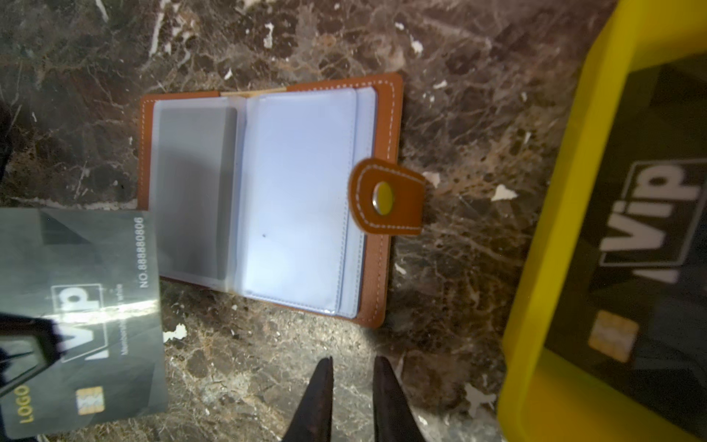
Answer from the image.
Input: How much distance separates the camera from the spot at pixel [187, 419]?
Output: Somewhere near 6 inches.
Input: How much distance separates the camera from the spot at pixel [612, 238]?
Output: Somewhere near 3 inches.
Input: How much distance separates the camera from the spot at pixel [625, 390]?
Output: Somewhere near 3 inches.
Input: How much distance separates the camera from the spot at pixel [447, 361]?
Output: Somewhere near 4 inches.
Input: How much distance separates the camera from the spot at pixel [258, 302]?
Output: Somewhere near 5 inches.
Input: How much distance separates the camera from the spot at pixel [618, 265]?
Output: Somewhere near 3 inches.
